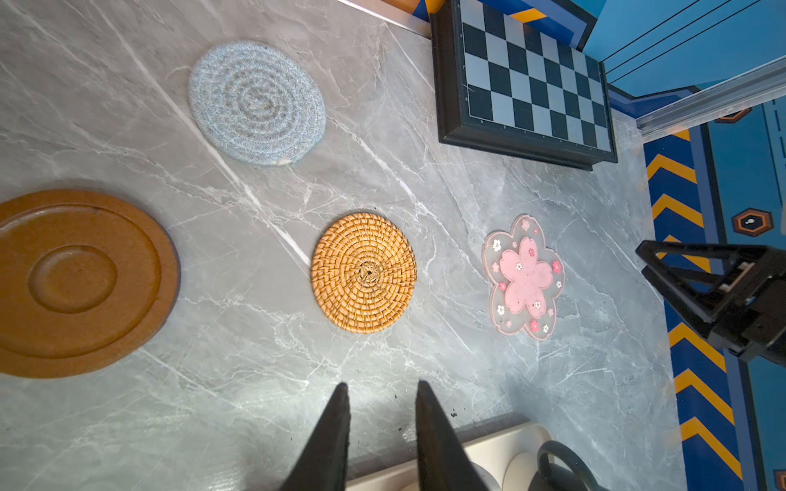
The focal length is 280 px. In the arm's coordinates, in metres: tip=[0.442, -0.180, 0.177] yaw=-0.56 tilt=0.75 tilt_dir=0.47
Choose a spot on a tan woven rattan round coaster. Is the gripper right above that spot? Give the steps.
Tan woven rattan round coaster: at (364, 270)
Going straight down, the gripper lands at: (298, 333)
Error right in the picture: about 0.058 m
Error up in the picture: about 0.052 m
Picture right, in the arm's axes = (cos(yaw), sin(yaw)) = (cos(-0.56), sin(-0.56)) = (0.847, -0.531)
Picture up, in the arm's axes = (-sin(yaw), cos(yaw)) = (0.531, 0.847)
Move = error right * picture right + error up * picture up = 0.058 * (0.847, -0.531) + 0.052 * (0.531, 0.847) = (0.077, 0.013) m
New position = tip + move = (0.442, -0.180) + (0.077, 0.013) = (0.519, -0.167) m
Length of the move = sqrt(0.077^2 + 0.013^2) = 0.078 m
Lined up (within 0.02 m)? 0.078 >= 0.02, so no
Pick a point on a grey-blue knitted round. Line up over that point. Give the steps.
Grey-blue knitted round: at (255, 97)
Going straight down, the gripper lands at: (298, 333)
Error right in the picture: about -0.046 m
Error up in the picture: about 0.187 m
Picture right, in the arm's axes = (cos(yaw), sin(yaw)) = (cos(-0.56), sin(-0.56)) = (0.847, -0.531)
Picture up, in the arm's axes = (-sin(yaw), cos(yaw)) = (0.531, 0.847)
Move = error right * picture right + error up * picture up = -0.046 * (0.847, -0.531) + 0.187 * (0.531, 0.847) = (0.060, 0.183) m
New position = tip + move = (0.442, -0.180) + (0.060, 0.183) = (0.502, 0.003) m
Length of the move = sqrt(0.060^2 + 0.183^2) = 0.193 m
Lined up to begin with (within 0.02 m)? 0.193 >= 0.02, so no
